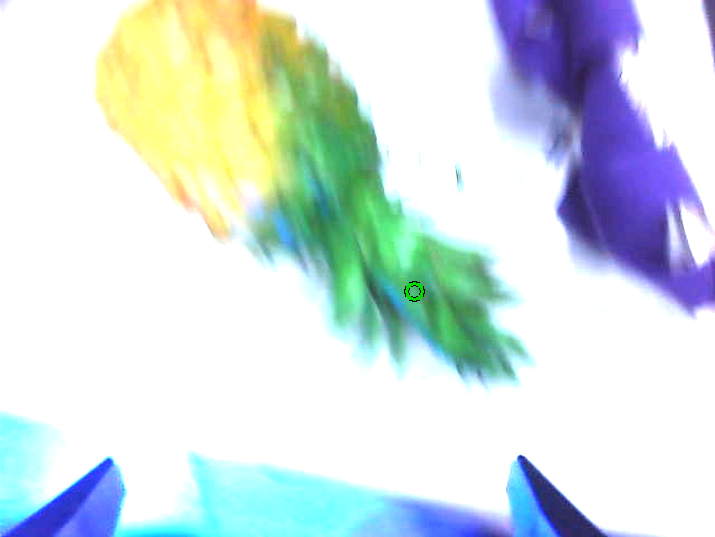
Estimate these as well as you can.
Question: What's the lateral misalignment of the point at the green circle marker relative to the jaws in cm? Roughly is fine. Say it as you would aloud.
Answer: Three centimetres to the right

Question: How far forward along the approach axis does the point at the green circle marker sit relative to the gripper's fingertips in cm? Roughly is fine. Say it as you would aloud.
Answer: Eleven centimetres

